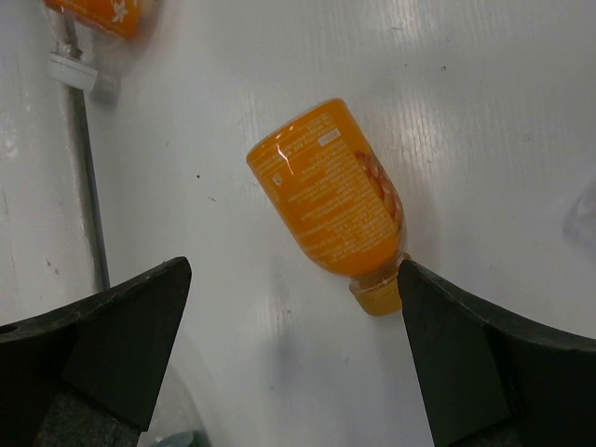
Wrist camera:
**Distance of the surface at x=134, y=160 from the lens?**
~29.1 centimeters

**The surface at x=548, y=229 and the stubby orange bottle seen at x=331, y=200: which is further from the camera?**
the surface at x=548, y=229

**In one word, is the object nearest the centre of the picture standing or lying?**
Lying

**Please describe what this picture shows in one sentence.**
An orange bottle with an orange cap lies on a pale surface in front of two dark gripper fingers, with another orange item and some clear objects partly visible at the edges.

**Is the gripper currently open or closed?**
It is open.

